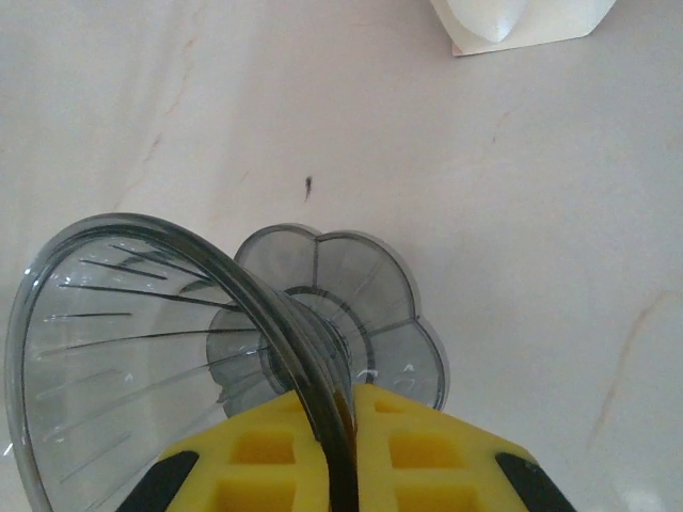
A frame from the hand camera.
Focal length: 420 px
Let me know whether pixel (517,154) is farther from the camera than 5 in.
yes
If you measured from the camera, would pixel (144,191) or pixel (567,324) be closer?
pixel (567,324)
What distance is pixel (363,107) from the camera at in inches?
about 8.0 in
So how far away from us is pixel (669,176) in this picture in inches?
about 6.6 in
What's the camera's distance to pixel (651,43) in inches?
about 6.7 in
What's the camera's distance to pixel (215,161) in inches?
about 8.9 in
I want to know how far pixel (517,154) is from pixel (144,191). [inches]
about 7.8 in
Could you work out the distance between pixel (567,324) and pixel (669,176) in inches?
about 2.8 in
